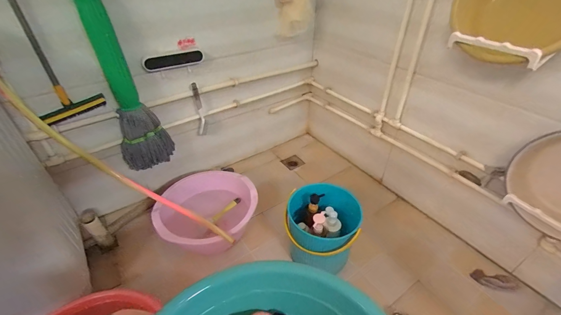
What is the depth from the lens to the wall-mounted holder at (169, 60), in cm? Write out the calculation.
Edges: (142, 65), (203, 55)
Real span across the view ≈ 23.7 cm
Span in the image = √((203 − 142)² + (65 − 55)²) = 62 px
Focal length ≈ 270 px
Distance = focal length × real span ÷ span in the image = 270 × 23.7 ÷ 62 = 103.2 cm
